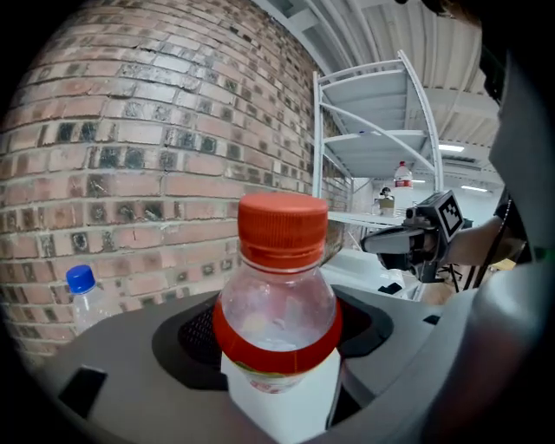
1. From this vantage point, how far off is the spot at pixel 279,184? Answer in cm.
The spot at pixel 279,184 sits 55.3 cm from the camera.
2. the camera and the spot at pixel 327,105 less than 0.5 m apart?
No.
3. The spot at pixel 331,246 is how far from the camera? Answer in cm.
Relative to the camera, the spot at pixel 331,246 sits at a depth of 118.1 cm.
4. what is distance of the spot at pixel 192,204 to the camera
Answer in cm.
Relative to the camera, the spot at pixel 192,204 sits at a depth of 31.1 cm.
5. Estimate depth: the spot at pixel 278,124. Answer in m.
The estimated depth of the spot at pixel 278,124 from the camera is 0.507 m.
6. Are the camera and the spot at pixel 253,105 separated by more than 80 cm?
No.
